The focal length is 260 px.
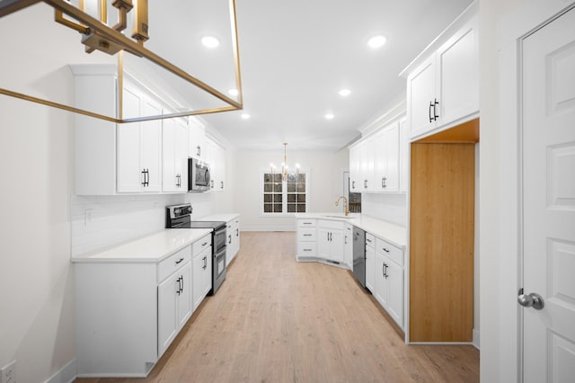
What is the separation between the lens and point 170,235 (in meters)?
2.92

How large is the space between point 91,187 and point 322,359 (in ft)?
7.51

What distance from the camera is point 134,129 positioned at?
223cm

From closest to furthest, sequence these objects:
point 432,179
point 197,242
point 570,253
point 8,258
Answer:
point 570,253, point 8,258, point 432,179, point 197,242

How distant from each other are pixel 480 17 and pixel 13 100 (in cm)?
272

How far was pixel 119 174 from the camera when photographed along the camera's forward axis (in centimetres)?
203

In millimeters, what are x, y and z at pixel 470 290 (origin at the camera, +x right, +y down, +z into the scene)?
(1633, 887, 2295)

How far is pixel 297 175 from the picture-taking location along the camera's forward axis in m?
8.45

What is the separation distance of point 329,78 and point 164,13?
1.87m

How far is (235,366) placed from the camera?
6.74ft

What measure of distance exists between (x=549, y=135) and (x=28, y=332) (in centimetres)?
296

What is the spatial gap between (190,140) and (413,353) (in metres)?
3.45

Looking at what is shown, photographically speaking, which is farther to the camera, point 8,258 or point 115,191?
point 115,191

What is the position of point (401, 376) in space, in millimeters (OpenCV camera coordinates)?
(860, 1397, 1944)

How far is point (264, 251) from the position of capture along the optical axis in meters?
5.80

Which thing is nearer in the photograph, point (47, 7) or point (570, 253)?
point (570, 253)

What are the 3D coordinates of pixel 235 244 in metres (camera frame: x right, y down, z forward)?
(-1.03, 1.06, 5.10)

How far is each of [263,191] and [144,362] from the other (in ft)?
22.1

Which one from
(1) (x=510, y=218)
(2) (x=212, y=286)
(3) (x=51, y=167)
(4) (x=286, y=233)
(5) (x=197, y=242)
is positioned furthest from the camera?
(4) (x=286, y=233)

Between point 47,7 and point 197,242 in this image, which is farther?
point 197,242

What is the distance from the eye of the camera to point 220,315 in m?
2.86

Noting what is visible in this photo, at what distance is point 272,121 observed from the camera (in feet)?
16.8

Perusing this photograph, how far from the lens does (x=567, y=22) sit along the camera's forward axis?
1.00 meters
